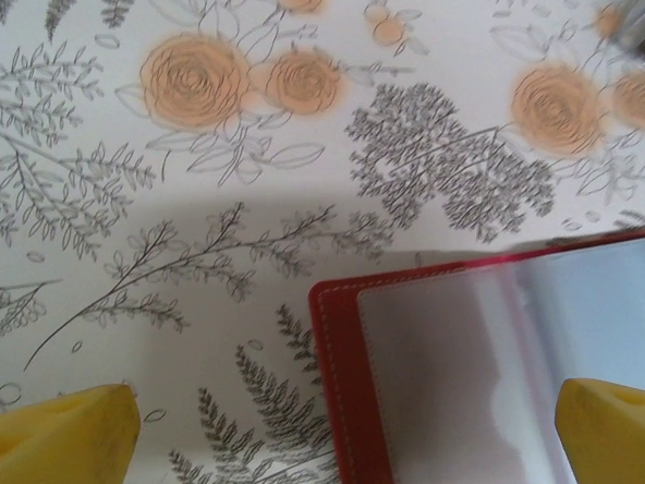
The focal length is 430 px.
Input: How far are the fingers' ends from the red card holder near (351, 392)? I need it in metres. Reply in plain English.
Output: About 0.048 m straight-line.
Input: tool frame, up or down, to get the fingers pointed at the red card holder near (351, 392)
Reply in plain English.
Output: The gripper should go down.
